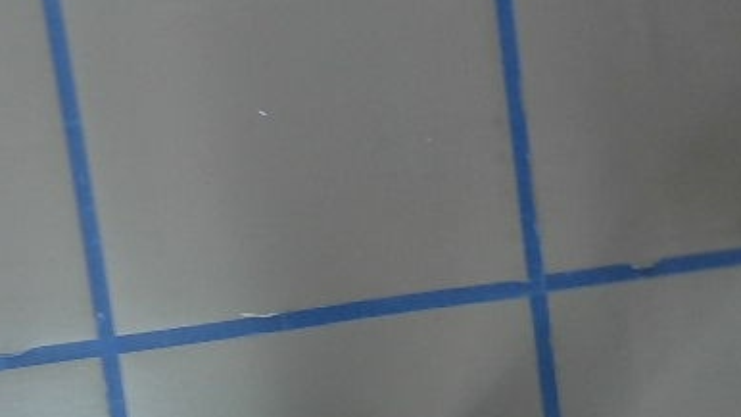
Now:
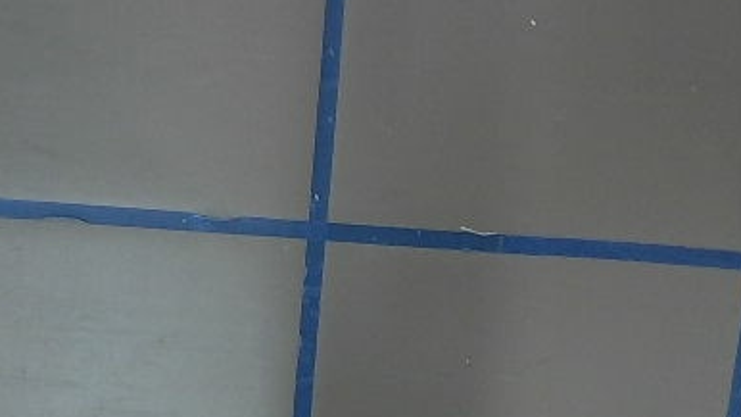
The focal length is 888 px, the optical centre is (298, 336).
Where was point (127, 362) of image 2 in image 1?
out of view
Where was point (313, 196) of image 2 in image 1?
[97, 315]
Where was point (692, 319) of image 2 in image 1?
[486, 354]
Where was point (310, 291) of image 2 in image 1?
[114, 404]
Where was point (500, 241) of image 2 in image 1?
[283, 319]
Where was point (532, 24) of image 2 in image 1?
[263, 115]
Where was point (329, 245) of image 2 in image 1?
[122, 357]
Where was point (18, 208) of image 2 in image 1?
out of view
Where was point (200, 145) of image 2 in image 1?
out of view
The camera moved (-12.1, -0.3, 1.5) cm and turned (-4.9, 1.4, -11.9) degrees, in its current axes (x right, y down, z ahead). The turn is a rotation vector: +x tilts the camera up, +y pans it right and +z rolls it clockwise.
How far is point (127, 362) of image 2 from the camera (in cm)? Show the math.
Match in image 1: out of view, so can't triangulate
Estimated depth ≈ 48.0 cm
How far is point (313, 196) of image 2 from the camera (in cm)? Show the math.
Match in image 1: (97, 315)
Lens distortion: small
Without the rotation = (97, 315) rotated by (4.9, -1.4, 11.9) degrees = (89, 195)
Parallax in x = 89 - 313 = -224 px
Pixels from centre = 89 - 298 = -209 px
Depth = (focal length * move right - pixels from centre * move ahead) / parallax = (888 * (-12.1) - (-209) * 1.5) / (-224) = (-10744.8 - (-313.5)) / (-224) = -10431.3 / (-224) = 46.6 cm
